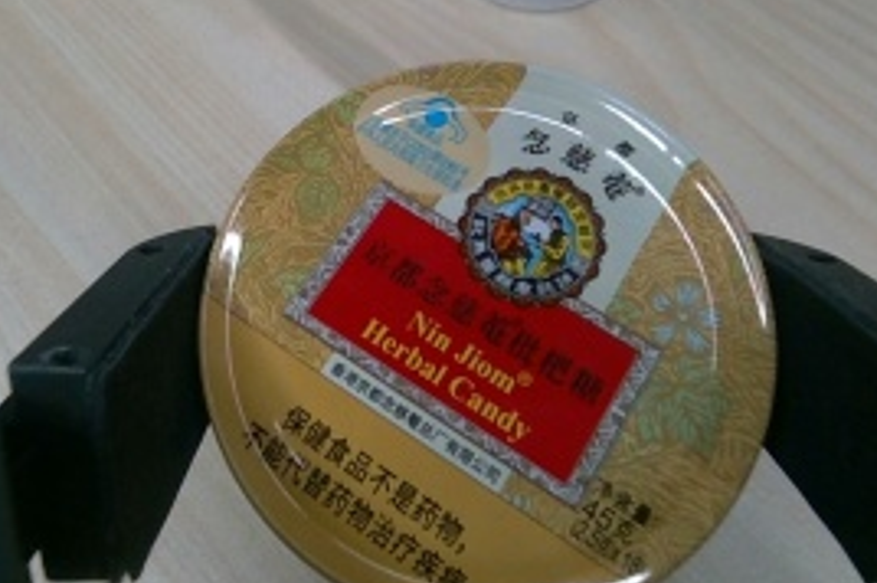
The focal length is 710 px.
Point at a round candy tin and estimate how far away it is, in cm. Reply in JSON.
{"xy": [485, 322], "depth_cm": 7.9}
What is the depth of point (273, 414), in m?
0.078
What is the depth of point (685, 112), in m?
0.184
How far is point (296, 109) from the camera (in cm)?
18.5
